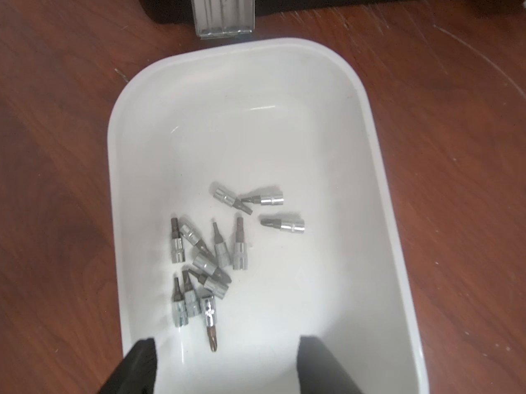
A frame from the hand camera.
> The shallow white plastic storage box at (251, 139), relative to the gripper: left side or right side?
right
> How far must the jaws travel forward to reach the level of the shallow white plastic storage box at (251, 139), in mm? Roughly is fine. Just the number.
169
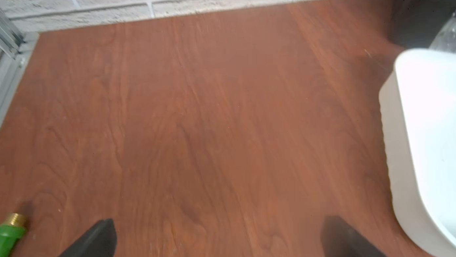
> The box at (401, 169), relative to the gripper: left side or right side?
right
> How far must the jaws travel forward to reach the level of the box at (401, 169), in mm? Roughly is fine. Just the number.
125
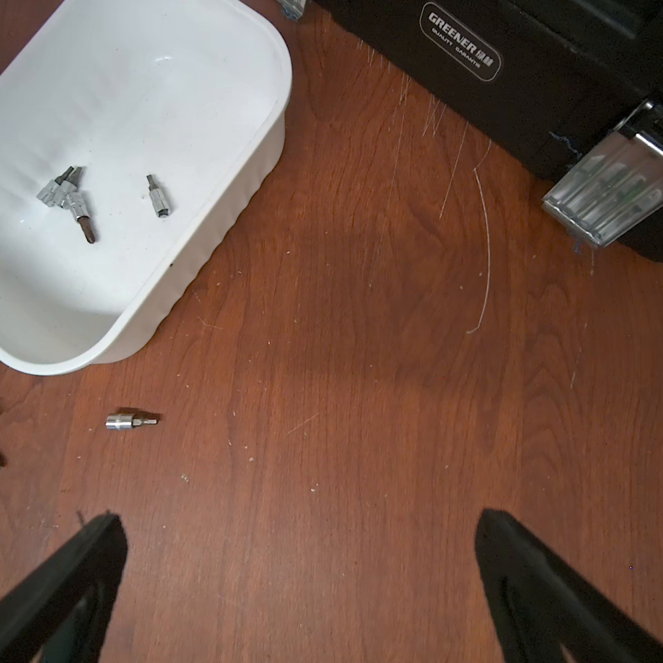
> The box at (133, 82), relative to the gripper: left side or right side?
left
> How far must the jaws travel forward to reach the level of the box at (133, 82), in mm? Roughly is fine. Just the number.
282
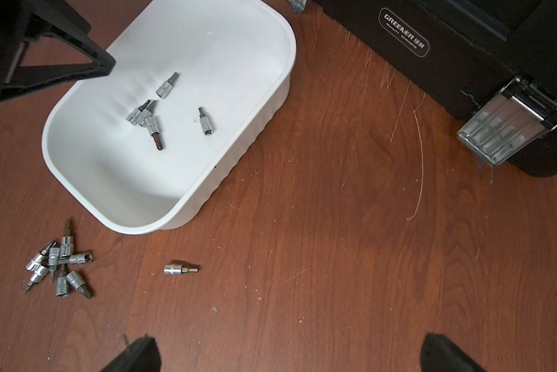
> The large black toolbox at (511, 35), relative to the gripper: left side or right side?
right
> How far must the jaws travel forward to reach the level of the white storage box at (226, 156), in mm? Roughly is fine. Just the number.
181
